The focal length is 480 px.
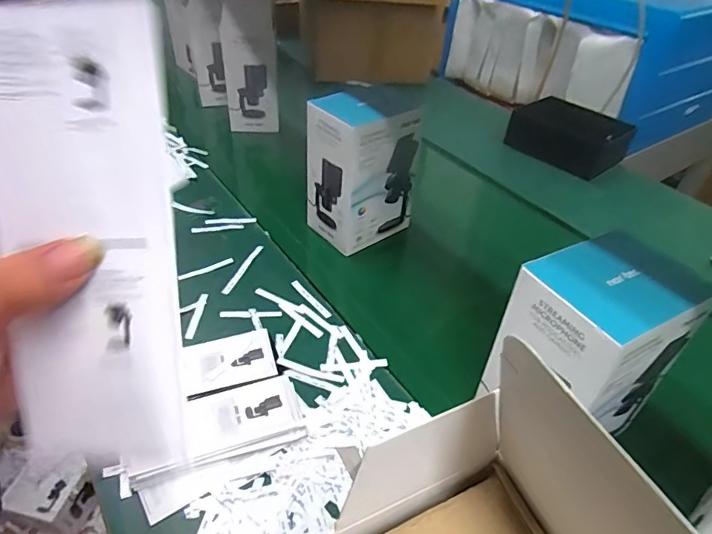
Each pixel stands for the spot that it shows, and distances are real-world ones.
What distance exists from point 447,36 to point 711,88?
0.90 meters

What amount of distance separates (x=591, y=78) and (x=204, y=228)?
1.23m

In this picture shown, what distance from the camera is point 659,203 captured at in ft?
3.48

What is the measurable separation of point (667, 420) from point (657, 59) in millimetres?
1016

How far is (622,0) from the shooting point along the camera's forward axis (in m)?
1.31

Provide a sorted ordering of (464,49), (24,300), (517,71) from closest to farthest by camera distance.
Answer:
(24,300) → (517,71) → (464,49)

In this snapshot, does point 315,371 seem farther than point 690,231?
No

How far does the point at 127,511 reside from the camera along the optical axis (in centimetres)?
48.9

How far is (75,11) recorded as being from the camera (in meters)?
0.18

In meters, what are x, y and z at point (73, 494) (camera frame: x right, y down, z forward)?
(-0.668, 0.540, 1.140)

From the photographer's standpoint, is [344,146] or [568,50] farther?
[568,50]

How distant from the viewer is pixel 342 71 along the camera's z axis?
160.0 cm

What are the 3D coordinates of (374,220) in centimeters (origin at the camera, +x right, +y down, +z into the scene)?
(3.1, -8.0, 83.0)

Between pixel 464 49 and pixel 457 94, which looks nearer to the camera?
pixel 457 94

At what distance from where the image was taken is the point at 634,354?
41.0 centimetres

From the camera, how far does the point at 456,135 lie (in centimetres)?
131.0

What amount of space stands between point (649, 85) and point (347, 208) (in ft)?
3.44

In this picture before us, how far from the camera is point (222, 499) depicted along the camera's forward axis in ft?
1.62

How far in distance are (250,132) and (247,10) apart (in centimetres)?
27.2

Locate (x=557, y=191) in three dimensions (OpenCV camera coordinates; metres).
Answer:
(0.488, -0.183, 1.168)

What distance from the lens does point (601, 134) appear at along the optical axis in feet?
3.80

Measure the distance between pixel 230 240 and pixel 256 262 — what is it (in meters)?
0.08

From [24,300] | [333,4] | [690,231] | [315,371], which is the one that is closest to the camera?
[24,300]
